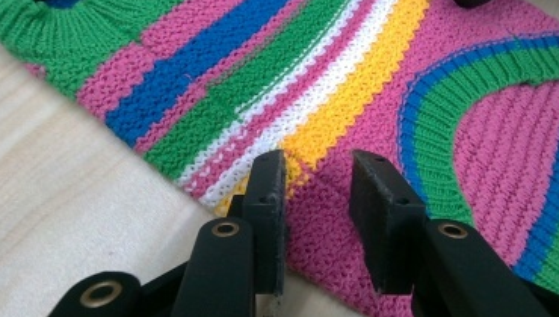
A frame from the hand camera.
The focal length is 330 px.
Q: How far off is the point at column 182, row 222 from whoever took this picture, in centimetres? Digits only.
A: 11.0
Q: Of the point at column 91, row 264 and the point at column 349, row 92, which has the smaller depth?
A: point at column 91, row 264
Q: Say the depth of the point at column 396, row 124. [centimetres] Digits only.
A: 12.4
